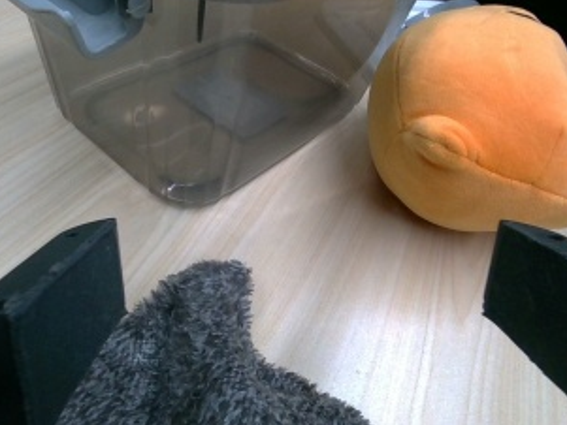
Seen from the camera, the point at (432, 140) lies at a depth of 181 mm.
The point at (206, 345) appears at a camera distance of 130 mm.
Along the camera's viewing axis, the point at (340, 292) is 206 mm out.
From the viewpoint of this photo, the point at (368, 316) is 200 mm away.
As the crow flies, the point at (432, 140) to the point at (486, 138) is 23 mm.
The camera sees the point at (498, 149) at a depth of 180 mm.
From the point at (547, 141) to the point at (368, 316) it is 111 mm.
From the lens, the point at (486, 138) is about 180 mm away.
